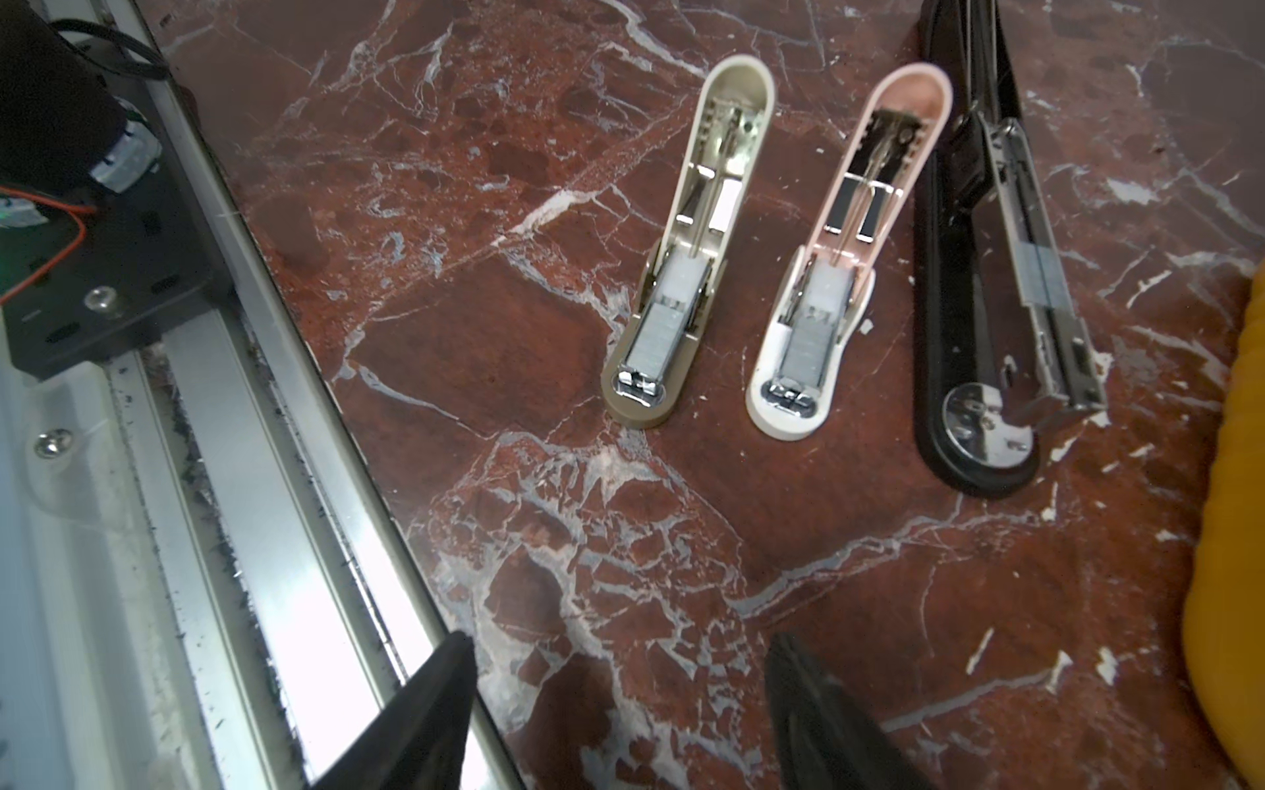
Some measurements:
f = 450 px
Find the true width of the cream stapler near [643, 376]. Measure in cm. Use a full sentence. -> Measured across, the cream stapler near [643, 376] comes to 2.3 centimetres.
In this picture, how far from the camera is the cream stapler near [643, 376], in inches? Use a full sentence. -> Looking through the camera, the cream stapler near [643, 376] is about 5.9 inches away.
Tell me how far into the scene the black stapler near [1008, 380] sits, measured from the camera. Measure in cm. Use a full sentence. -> Seen from the camera, the black stapler near [1008, 380] lies at a depth of 13.7 centimetres.
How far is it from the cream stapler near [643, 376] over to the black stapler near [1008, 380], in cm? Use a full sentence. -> The vector from the cream stapler near [643, 376] to the black stapler near [1008, 380] has a length of 11.2 centimetres.
